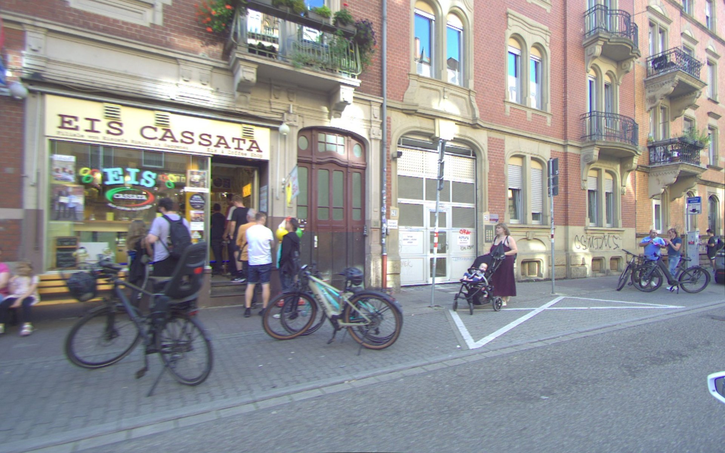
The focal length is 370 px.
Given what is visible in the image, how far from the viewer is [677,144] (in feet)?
52.1

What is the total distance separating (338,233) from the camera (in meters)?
8.57

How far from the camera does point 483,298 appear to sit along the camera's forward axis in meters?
7.11

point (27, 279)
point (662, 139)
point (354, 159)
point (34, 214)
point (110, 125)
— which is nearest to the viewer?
point (27, 279)

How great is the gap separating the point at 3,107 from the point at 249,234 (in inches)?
156

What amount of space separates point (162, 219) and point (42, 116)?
240 centimetres

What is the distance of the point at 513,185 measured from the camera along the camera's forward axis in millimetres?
11875

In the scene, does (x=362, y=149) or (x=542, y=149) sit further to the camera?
(x=542, y=149)

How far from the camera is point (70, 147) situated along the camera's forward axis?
661 cm

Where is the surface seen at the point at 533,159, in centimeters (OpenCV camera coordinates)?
(554, -220, 1226)

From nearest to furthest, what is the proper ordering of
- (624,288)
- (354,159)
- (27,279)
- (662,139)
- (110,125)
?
(27,279) < (110,125) < (354,159) < (624,288) < (662,139)

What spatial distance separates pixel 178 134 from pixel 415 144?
5.70m

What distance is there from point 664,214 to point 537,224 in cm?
906

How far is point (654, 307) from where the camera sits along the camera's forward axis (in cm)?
752

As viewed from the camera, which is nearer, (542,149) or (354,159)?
(354,159)

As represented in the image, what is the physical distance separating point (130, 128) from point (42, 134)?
3.91 ft

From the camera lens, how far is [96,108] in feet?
20.0

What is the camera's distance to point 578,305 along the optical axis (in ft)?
24.4

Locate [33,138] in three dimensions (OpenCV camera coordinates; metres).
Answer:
(-5.11, -1.34, 5.72)

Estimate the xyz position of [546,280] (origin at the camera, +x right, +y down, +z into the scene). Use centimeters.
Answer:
(550, 149, 1128)

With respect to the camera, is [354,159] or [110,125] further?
[354,159]

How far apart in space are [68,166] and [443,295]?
7.18 m

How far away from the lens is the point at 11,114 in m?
5.59
